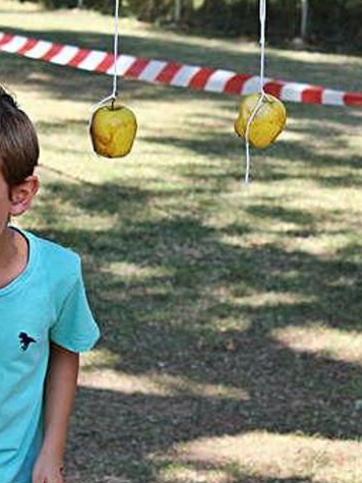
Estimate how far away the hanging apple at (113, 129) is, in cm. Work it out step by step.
Edges: (111, 99), (111, 158)
Real size ≈ 10.2 cm
Size in the image = 158 - 99 = 59 px
Focal length ≈ 2490 px
Depth = focal length · real size / size in the image = 2490 · 10.2 / 59 = 430.5 cm
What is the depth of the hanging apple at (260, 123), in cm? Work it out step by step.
Edges: (257, 92), (257, 148)
Real size ≈ 9.7 cm
Size in the image = 148 - 92 = 56 px
Depth = focal length · real size / size in the image = 2490 · 9.7 / 56 = 431.3 cm
